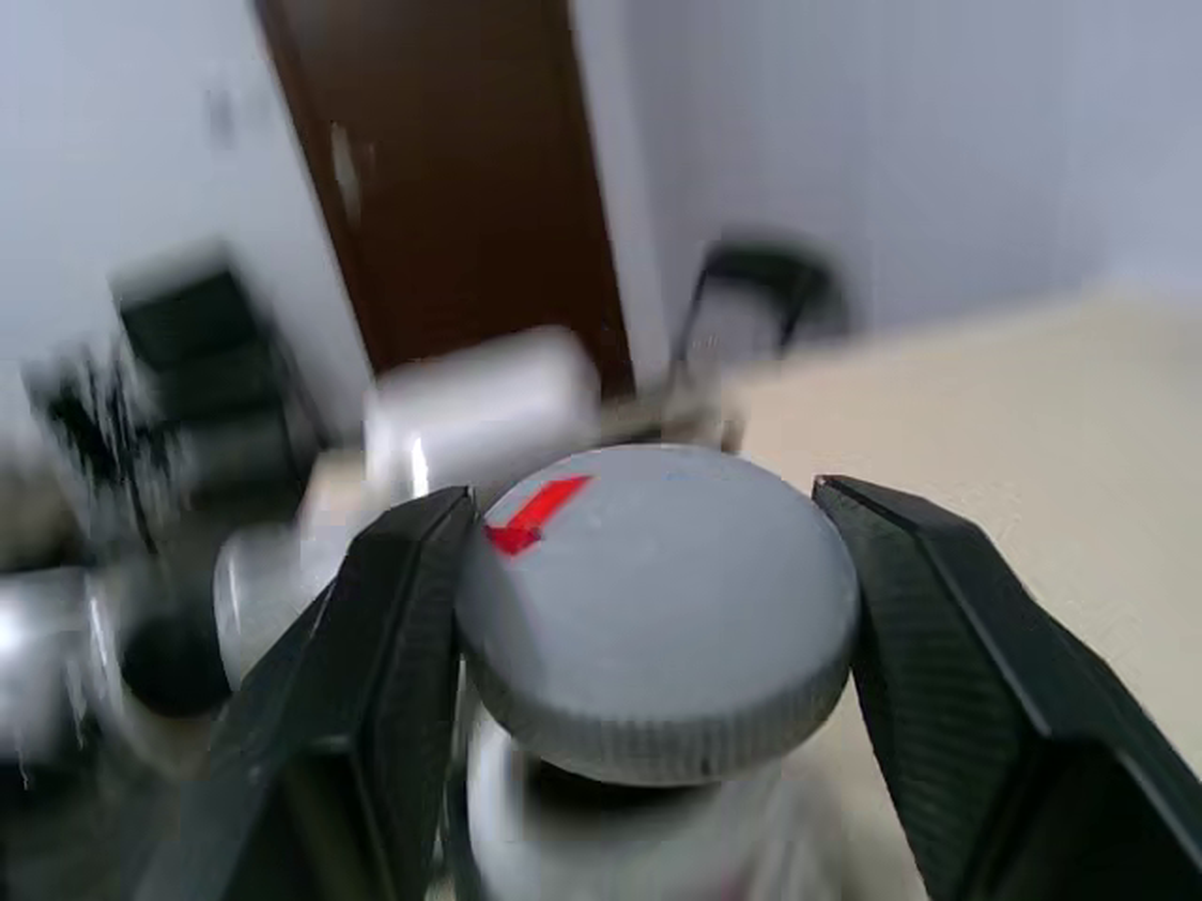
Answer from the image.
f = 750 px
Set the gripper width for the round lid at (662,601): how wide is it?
About 0.044m.
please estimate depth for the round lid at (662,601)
About 0.080m.
